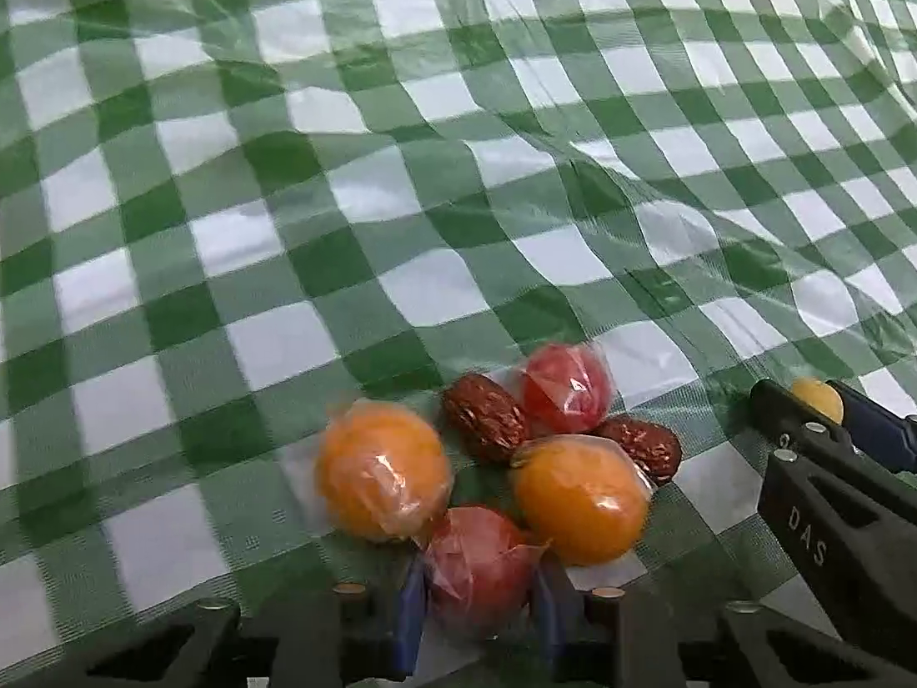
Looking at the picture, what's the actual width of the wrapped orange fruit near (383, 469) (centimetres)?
3.8 centimetres
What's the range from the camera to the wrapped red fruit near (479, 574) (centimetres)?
14.1 centimetres
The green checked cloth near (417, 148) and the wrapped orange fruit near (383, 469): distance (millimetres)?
166 millimetres
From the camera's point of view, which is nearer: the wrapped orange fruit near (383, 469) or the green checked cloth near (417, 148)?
the wrapped orange fruit
